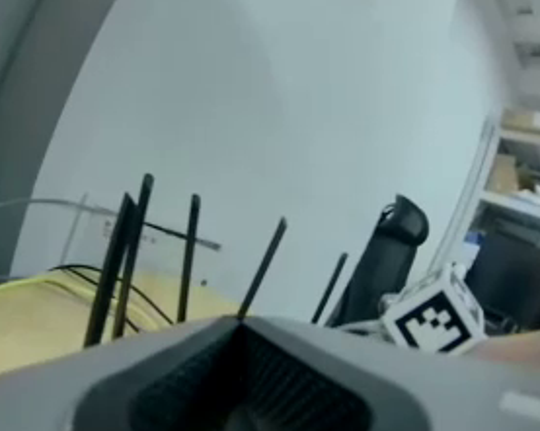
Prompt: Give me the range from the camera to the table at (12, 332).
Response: The camera sees the table at (12, 332) at a depth of 9.3 in.

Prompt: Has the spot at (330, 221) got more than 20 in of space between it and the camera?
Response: yes

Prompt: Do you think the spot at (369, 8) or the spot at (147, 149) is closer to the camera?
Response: The nearer to the camera, of the spot at (369, 8) and the spot at (147, 149), is the spot at (147, 149).

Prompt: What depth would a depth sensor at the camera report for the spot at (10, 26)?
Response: From the lens, the spot at (10, 26) is about 11.5 in away.

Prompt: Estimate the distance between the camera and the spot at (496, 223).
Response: Along the camera's viewing axis, the spot at (496, 223) is 68.2 in out.

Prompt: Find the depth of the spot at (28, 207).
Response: From the lens, the spot at (28, 207) is about 16.4 in away.

